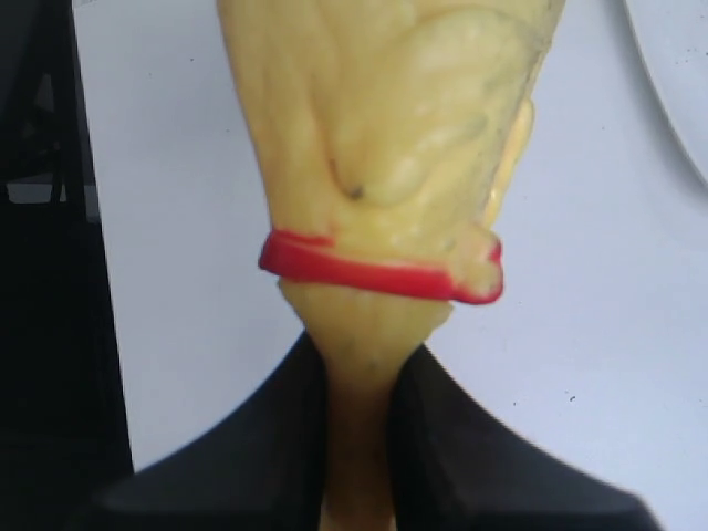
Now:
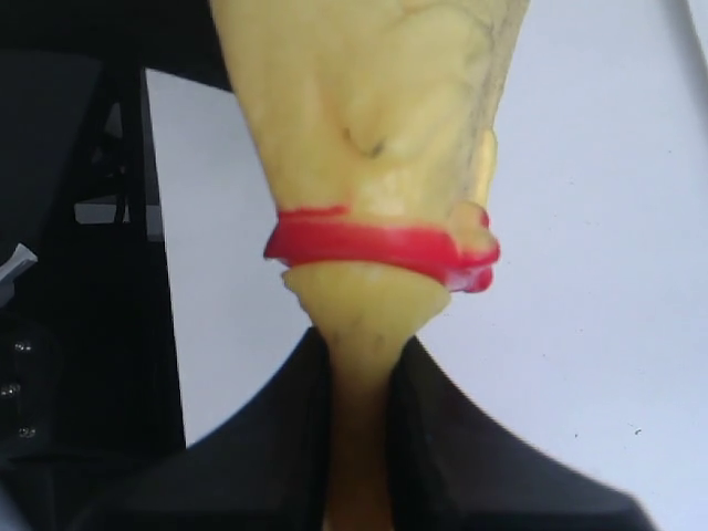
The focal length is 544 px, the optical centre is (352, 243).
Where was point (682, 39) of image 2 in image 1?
[619, 17]
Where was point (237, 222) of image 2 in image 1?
[177, 201]
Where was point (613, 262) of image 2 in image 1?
[551, 238]
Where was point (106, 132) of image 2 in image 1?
[37, 106]
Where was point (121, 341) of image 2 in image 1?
[58, 326]
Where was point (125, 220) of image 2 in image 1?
[62, 200]
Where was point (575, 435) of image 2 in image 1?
[515, 406]
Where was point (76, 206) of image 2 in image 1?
[9, 185]
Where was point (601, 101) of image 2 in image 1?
[541, 78]
